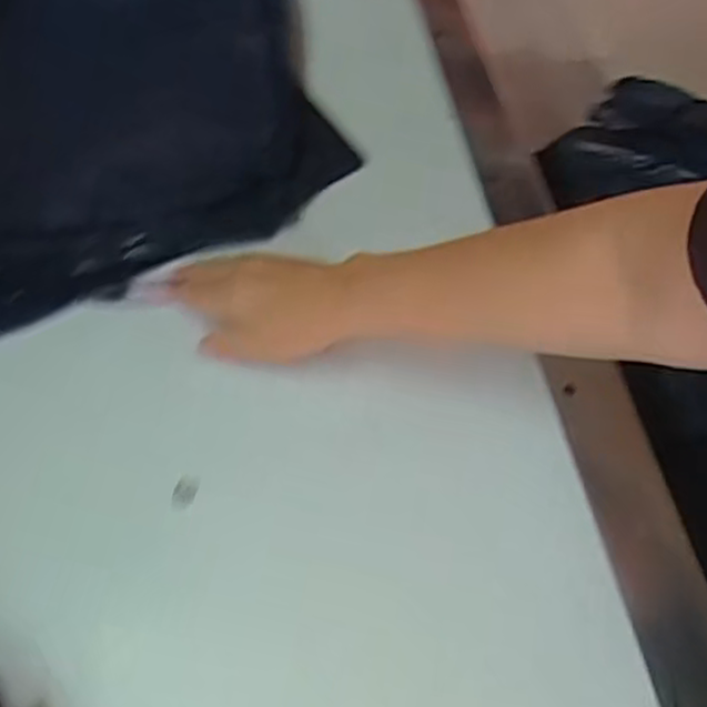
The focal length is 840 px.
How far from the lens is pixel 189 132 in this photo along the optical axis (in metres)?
0.663

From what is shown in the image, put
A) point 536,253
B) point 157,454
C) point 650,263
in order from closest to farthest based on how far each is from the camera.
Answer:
point 650,263 → point 536,253 → point 157,454

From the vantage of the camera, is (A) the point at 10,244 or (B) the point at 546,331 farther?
(A) the point at 10,244

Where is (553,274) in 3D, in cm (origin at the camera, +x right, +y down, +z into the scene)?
(10.9, -4.3, 44.3)

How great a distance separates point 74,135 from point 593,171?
1.930ft

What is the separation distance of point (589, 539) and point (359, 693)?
156mm

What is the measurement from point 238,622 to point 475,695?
14.3cm

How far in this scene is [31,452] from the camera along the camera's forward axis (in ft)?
1.941

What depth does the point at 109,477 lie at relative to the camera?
1.897ft

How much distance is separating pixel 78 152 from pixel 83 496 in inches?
10.62

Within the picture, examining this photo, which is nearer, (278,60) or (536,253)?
(536,253)

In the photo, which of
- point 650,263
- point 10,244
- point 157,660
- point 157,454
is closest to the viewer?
point 650,263

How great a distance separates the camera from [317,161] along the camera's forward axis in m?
0.684

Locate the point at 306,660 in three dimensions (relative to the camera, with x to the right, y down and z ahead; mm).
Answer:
(-24, 174, 502)

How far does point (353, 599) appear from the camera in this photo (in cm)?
51.6

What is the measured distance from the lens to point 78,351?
0.612 meters

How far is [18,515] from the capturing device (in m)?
0.571

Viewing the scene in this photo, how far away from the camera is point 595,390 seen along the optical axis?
1.761 ft

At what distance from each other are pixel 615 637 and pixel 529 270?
0.207 meters

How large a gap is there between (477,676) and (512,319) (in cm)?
20.0

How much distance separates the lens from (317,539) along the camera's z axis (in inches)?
20.92

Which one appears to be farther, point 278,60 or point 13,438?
point 278,60

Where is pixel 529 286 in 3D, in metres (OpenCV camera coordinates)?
(0.099, -0.038, 0.455)
